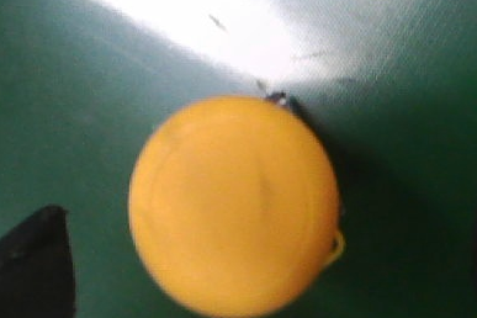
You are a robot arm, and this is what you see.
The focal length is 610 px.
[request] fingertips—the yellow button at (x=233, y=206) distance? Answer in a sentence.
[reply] The distance from the fingertips to the yellow button at (x=233, y=206) is 14 mm.
